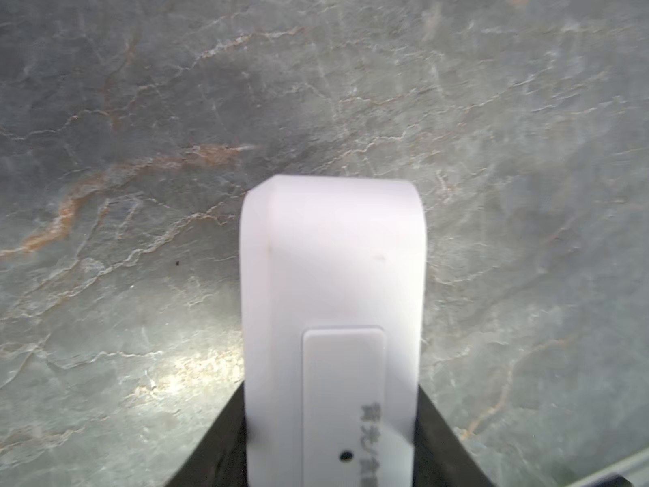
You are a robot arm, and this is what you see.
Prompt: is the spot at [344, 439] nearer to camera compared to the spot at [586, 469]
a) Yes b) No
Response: a

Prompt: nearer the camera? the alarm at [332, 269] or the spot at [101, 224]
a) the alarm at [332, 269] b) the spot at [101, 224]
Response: a

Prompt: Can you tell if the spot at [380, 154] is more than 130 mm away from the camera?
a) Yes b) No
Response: a

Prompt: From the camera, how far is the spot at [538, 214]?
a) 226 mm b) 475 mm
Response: a

